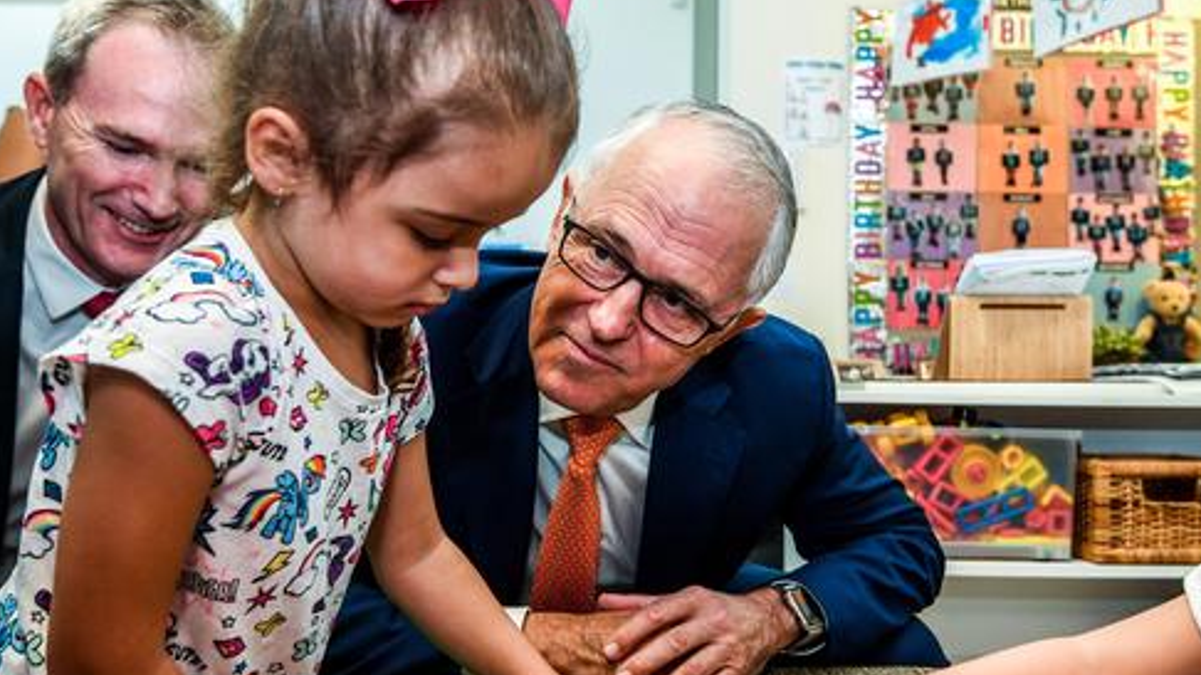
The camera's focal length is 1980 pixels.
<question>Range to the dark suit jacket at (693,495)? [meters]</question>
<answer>roughly 1.712 meters</answer>
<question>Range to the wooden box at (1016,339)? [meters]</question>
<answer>roughly 2.488 meters</answer>
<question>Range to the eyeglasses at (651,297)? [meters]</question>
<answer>roughly 1.637 meters</answer>
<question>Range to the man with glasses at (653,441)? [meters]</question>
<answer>roughly 1.723 meters</answer>
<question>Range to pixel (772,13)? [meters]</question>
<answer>roughly 3.030 meters</answer>
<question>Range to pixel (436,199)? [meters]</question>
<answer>roughly 1.257 meters</answer>
